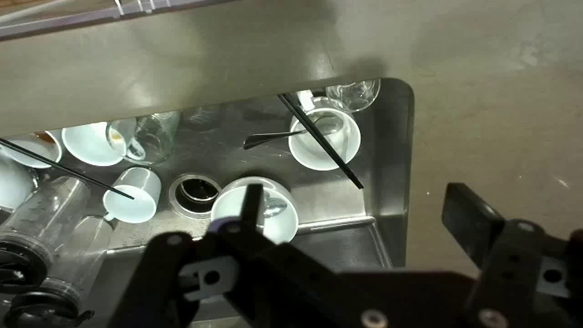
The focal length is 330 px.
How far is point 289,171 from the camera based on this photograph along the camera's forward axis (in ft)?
1.995

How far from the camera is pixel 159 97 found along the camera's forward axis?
31.5cm

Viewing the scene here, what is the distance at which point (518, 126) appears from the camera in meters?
0.362

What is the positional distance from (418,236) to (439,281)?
400mm

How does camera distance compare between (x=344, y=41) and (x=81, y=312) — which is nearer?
(x=344, y=41)

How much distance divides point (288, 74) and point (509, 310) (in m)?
0.264

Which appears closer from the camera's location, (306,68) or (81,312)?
(306,68)

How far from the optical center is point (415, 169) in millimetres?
394

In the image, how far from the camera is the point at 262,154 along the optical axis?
0.586m

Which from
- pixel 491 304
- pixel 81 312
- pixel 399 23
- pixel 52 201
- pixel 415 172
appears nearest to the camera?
pixel 491 304

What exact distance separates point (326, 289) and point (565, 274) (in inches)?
3.51

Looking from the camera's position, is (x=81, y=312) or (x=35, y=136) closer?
(x=35, y=136)

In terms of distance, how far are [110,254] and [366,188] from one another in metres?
0.546

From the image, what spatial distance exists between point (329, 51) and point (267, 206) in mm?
369

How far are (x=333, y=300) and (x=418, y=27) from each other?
0.275 meters

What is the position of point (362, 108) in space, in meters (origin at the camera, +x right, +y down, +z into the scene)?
(0.100, -0.082, 0.485)

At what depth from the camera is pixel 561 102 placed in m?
0.344

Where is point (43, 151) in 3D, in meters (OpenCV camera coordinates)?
(-0.380, -0.021, 0.508)

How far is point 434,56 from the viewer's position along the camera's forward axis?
0.997 ft

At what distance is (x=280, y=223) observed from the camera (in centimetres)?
62.2

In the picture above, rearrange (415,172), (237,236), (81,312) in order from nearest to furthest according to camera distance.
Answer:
(237,236) → (415,172) → (81,312)

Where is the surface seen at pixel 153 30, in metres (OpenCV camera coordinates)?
(-0.115, -0.110, 0.275)

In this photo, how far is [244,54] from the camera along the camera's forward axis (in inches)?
11.43
